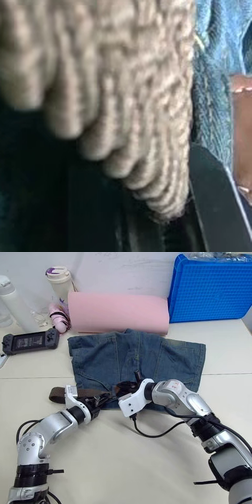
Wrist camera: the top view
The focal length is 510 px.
### Is distance camera to the point at <161, 176> smaller than 100 mm? Format: JSON
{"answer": true}

### Compute the norm of the vector from the point at <102, 232> to the point at <18, 176>. Measure in mm. Roughly is fine. Format: JSON
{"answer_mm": 20}

### How far apart, point to point, are the point at <220, 176> and the point at <159, 215> in mm? Roughly is fine. Format: JSON
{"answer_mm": 12}

### How far off is the point at <74, 213> from the point at <161, 176> in mm? Roughly is fine. Format: JSON
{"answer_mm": 12}

### How far back from the lens is the point at <78, 212> in mm? Roughly is fine. Format: JSON
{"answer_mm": 65}

